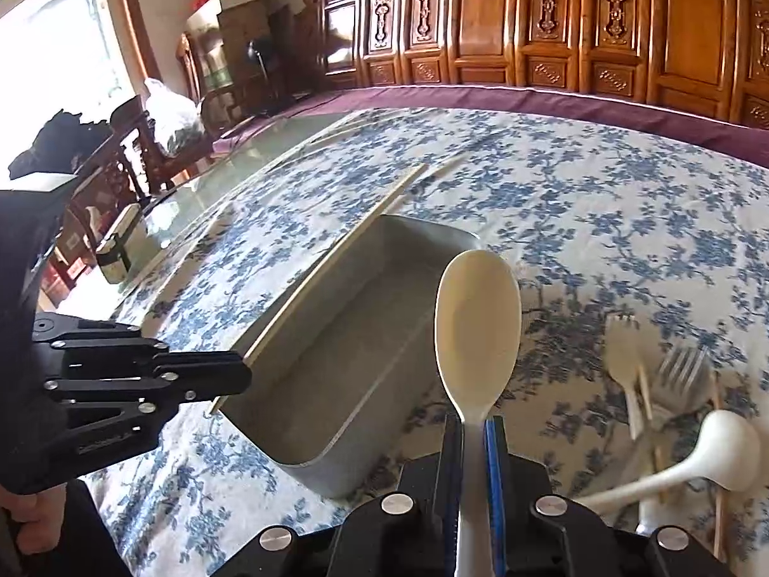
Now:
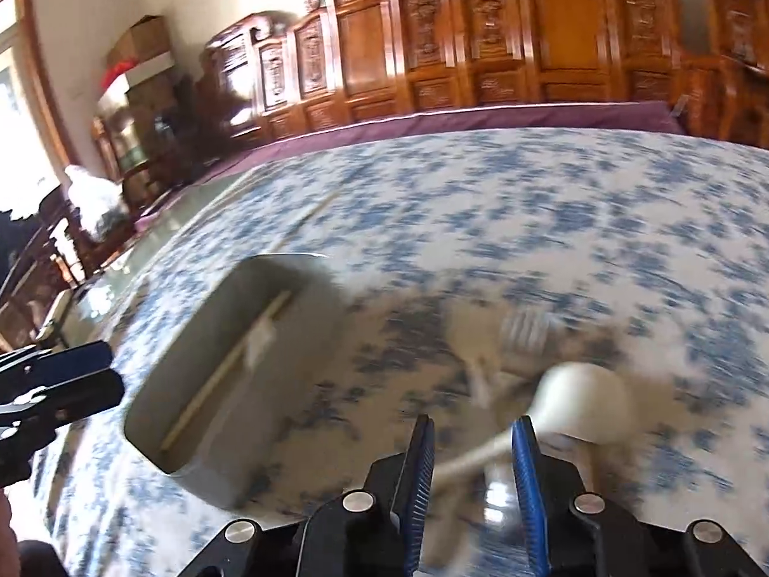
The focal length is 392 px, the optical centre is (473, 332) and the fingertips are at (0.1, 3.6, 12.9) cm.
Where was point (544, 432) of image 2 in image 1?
[693, 475]
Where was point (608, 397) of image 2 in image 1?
[747, 450]
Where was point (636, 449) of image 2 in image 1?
[757, 501]
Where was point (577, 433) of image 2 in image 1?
[720, 480]
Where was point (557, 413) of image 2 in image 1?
[709, 459]
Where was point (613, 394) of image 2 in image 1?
[751, 447]
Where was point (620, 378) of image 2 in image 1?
[756, 432]
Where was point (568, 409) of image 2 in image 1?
[719, 457]
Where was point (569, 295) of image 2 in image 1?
[712, 334]
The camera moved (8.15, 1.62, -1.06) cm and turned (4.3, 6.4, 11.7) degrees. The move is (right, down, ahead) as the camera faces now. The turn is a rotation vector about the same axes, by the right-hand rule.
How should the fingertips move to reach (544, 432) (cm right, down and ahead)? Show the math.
In image 1: (693, 475)
Lens distortion: too large to triangulate
Depth ≈ 20.3 cm
Right of the camera ≈ 3.9 cm
Down from the camera ≈ 5.4 cm
From the fingertips = (right, down, depth) − fingertips = (3.9, 5.4, 20.3) − (0.1, 3.6, 12.9) = (3.8, 1.8, 7.4) cm
Between the fingers? no
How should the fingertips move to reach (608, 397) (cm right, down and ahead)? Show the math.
In image 1: (747, 450)
Lens distortion: too large to triangulate
Depth ≈ 20.8 cm
Right of the camera ≈ 7.6 cm
Down from the camera ≈ 3.6 cm
From the fingertips = (right, down, depth) − fingertips = (7.6, 3.6, 20.8) − (0.1, 3.6, 12.9) = (7.5, 0.0, 7.9) cm
Between the fingers? no
